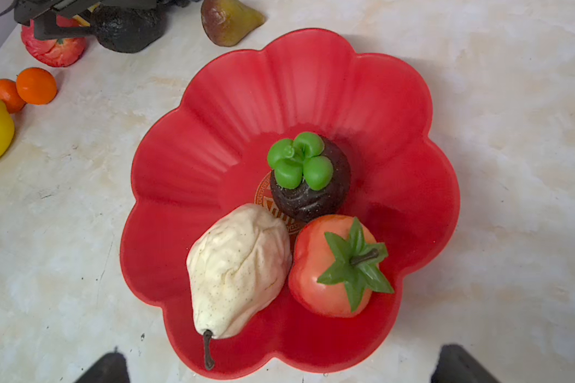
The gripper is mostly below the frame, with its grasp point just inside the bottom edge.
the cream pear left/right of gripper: left
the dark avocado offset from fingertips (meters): left: 0.189, up: 0.021, forward: 0.398
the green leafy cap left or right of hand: right
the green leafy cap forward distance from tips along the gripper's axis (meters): 0.099
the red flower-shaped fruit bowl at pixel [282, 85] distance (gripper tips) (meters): 0.269
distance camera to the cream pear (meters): 0.234
